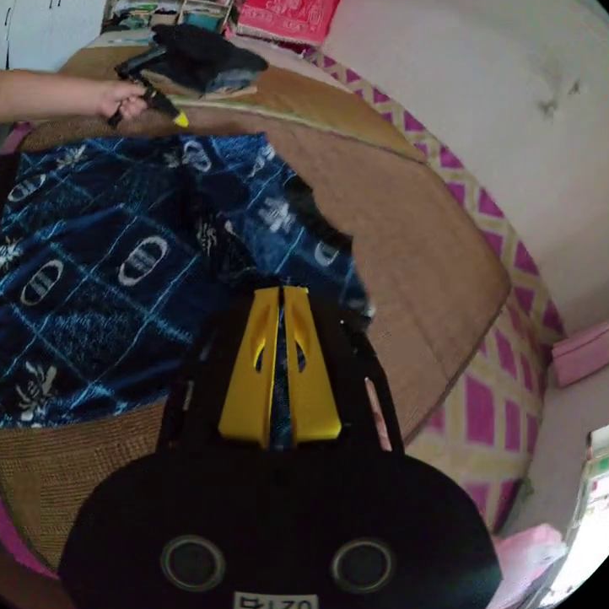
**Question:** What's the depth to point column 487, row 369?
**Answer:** Close to 55.6 cm.

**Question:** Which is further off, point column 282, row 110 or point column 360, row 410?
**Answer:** That's point column 282, row 110.

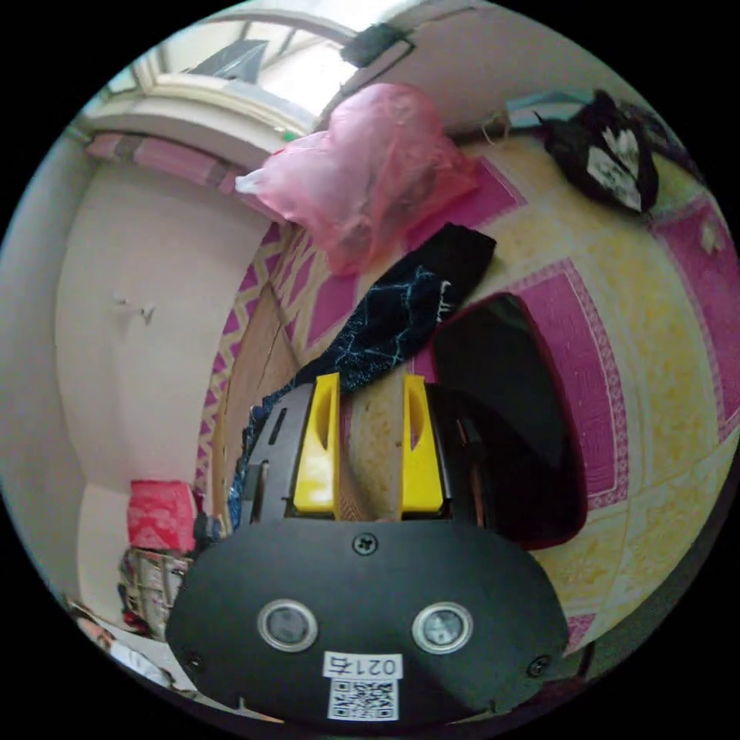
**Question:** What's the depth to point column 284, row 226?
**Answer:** Close to 135.9 cm.

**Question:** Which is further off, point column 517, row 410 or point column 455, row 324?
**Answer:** That's point column 455, row 324.

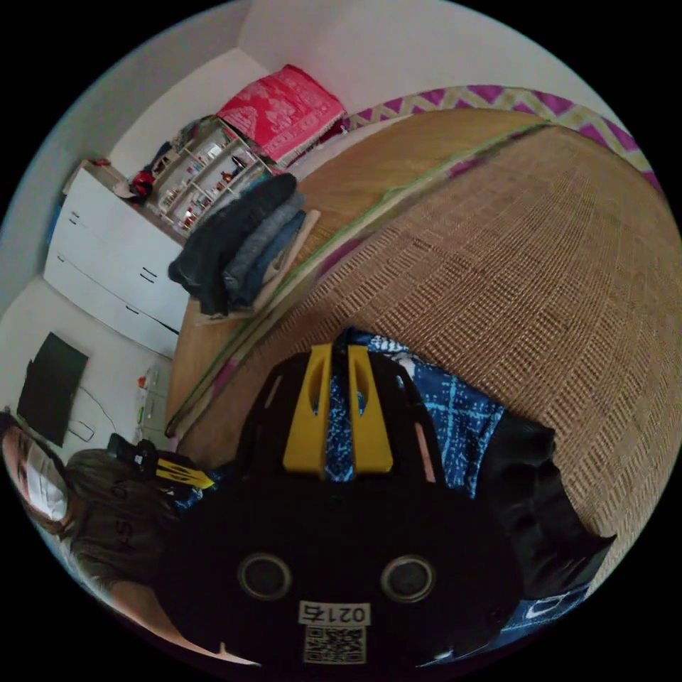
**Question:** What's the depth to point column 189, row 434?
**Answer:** Close to 33.1 cm.

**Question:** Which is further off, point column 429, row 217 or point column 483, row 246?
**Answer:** That's point column 429, row 217.

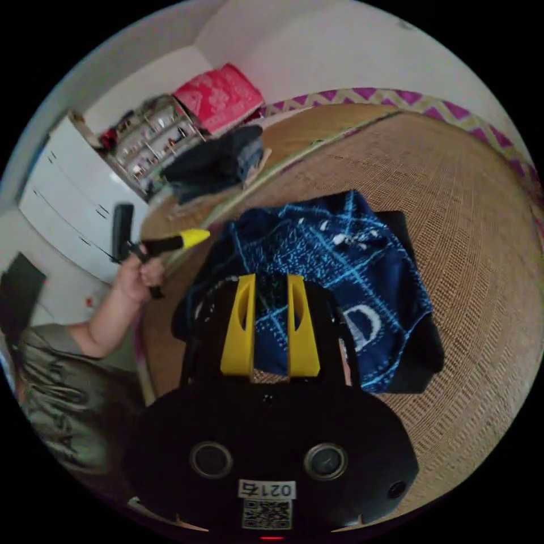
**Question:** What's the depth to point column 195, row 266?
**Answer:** Close to 37.9 cm.

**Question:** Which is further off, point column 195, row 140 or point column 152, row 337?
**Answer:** That's point column 195, row 140.

